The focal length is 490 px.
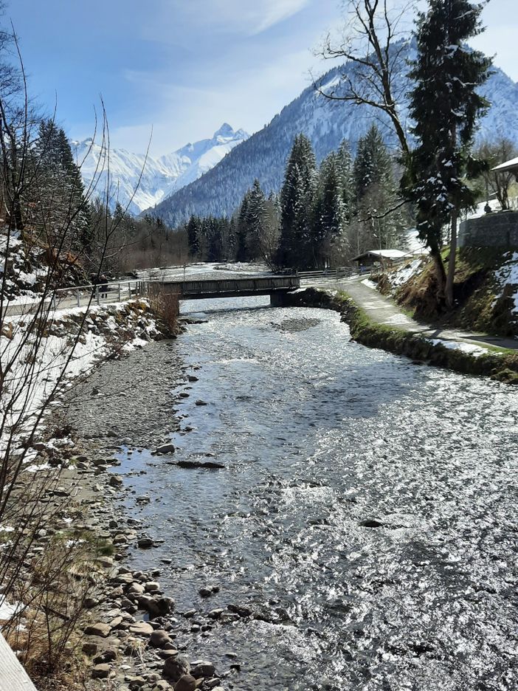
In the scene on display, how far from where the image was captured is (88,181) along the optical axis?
10.6ft

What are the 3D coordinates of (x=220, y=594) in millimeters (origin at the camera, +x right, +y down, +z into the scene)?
(-463, 2976, 5875)

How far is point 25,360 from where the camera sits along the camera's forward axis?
9.11ft

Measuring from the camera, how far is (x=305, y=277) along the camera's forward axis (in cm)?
5791

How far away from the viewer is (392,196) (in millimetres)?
65375

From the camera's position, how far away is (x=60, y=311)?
20.2 m

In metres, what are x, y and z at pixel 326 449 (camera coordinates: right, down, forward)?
(1.45, 2.22, 10.52)

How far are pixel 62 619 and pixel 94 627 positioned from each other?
404 millimetres

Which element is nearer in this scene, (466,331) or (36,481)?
(36,481)

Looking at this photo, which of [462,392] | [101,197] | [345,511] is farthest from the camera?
[462,392]

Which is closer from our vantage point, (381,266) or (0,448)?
(0,448)

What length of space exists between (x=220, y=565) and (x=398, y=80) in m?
25.8

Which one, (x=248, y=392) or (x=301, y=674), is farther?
(x=248, y=392)

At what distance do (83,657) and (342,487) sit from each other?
17.3ft

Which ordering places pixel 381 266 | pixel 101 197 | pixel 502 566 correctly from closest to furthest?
pixel 101 197, pixel 502 566, pixel 381 266

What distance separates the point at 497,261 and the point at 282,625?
2238 centimetres

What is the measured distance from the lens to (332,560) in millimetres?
6508

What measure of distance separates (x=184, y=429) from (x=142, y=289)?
21.4m

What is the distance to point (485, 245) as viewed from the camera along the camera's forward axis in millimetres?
25641

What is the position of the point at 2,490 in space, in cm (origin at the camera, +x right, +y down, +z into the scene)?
(-136, 77, 262)

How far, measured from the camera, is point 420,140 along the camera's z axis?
24.2 m

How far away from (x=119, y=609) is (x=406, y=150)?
2527cm

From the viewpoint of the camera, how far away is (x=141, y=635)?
16.4 feet
